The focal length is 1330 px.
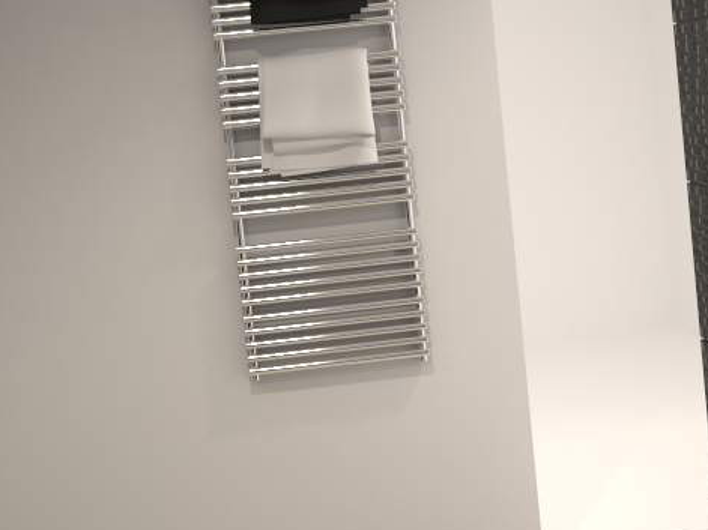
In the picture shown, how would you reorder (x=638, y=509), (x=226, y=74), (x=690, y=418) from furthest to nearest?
(x=690, y=418) > (x=638, y=509) > (x=226, y=74)

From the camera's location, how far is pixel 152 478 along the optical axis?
3543 millimetres

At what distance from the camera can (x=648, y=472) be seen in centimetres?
443

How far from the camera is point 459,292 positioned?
354cm

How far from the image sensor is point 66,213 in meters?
3.44

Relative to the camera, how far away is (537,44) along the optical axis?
21.2 feet

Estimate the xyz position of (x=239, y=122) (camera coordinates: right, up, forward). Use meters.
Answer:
(-0.29, 0.37, 3.39)

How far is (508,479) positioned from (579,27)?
341 cm

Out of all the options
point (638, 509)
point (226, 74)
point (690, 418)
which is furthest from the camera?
point (690, 418)

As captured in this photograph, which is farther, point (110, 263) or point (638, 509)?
point (638, 509)

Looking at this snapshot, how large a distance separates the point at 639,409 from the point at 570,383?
1.80ft

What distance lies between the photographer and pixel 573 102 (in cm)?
651

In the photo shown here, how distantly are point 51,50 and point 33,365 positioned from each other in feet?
2.68

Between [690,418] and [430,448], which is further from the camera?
[690,418]

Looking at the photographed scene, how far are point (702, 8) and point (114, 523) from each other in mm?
2144

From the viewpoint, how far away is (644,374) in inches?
226

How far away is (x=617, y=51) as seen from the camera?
649 centimetres

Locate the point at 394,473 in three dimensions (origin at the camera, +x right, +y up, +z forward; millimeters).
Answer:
(108, -551, 3587)

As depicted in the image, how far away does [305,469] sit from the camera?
11.7 ft

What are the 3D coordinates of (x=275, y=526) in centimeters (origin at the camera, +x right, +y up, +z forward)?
(-21, -69, 358)

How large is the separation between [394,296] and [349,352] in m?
0.19

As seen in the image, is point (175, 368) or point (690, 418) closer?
point (175, 368)

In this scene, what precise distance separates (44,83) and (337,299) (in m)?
0.94
